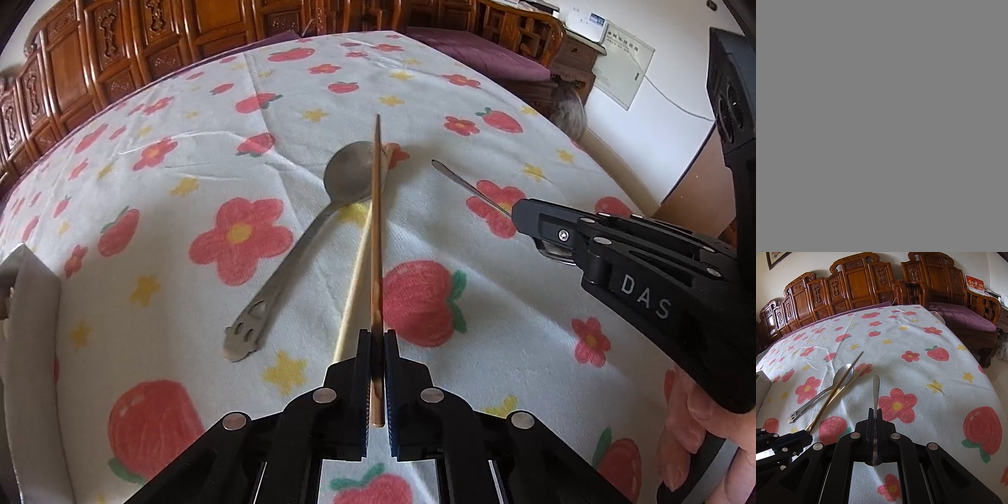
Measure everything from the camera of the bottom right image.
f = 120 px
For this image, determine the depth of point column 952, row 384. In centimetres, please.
16.9
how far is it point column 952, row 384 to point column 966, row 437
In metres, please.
0.088
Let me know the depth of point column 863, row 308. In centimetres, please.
100.5
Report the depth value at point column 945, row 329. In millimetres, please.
298
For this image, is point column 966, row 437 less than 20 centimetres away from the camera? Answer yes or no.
yes
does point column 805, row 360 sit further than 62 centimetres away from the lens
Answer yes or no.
no
